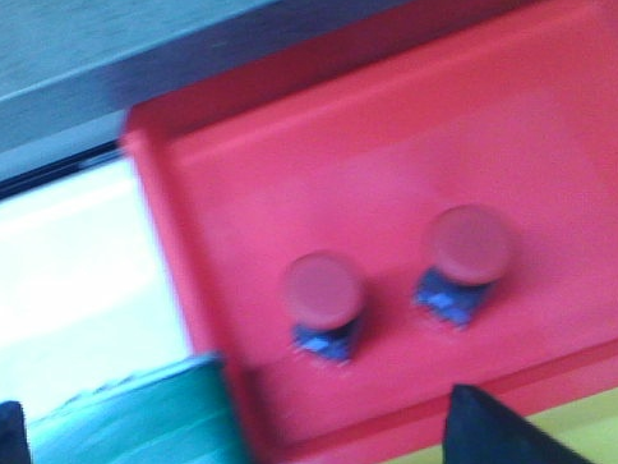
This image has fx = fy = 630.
Would turning the camera right swing it away from or toward the red tray at <513, 115>?
1: away from 2: toward
2
Which way should the camera turn, right or left, for the red tray at <513, 115> to leave the frame before whatever is at the centre of the current view does?
1: left 2: right
1
